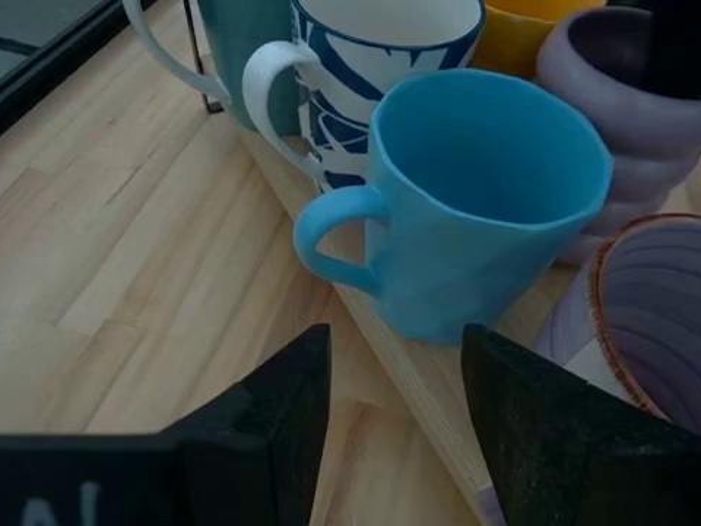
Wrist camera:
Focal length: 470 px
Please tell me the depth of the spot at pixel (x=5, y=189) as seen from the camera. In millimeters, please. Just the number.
317
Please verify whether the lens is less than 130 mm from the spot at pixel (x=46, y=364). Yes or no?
no
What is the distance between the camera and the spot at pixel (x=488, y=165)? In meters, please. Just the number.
0.213
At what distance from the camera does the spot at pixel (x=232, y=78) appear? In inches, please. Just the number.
10.9
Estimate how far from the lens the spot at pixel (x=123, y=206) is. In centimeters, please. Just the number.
31.7
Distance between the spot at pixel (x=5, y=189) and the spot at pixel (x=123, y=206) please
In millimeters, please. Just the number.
79
